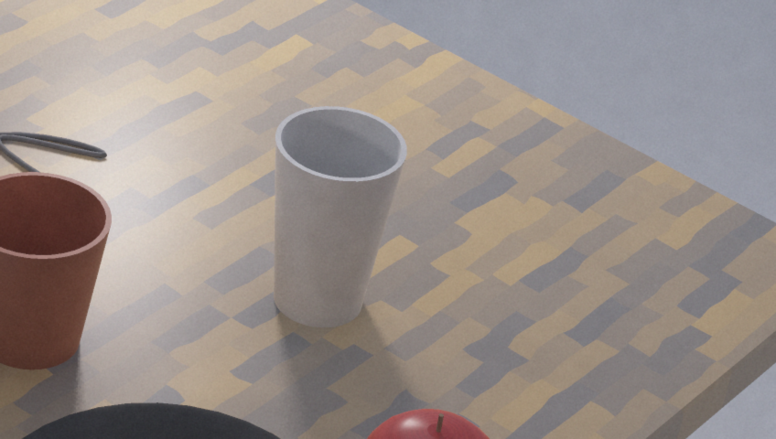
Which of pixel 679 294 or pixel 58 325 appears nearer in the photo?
pixel 58 325

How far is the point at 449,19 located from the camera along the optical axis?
3.075m

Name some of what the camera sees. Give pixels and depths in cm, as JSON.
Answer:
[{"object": "cup", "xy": [331, 209], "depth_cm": 134.9}]

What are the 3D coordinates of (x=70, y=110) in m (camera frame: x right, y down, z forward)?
(-0.196, -0.068, 1.550)

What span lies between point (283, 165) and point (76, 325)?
140 millimetres

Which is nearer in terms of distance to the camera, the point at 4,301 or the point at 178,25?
the point at 4,301

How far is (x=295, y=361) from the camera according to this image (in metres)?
1.379

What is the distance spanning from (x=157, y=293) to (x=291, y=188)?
114 millimetres

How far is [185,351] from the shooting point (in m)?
1.373

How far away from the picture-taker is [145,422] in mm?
1293

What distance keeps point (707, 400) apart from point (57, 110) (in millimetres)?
442

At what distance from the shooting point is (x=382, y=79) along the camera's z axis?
1628 mm

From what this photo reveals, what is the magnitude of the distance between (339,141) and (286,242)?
6.7 cm

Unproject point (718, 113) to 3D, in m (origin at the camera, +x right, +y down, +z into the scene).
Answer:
(0.394, -0.126, 2.981)

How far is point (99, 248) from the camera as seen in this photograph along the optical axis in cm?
130.9

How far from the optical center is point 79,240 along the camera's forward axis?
135.4 centimetres

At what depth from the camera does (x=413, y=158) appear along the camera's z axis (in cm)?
155.7

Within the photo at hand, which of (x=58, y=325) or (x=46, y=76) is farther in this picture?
(x=46, y=76)
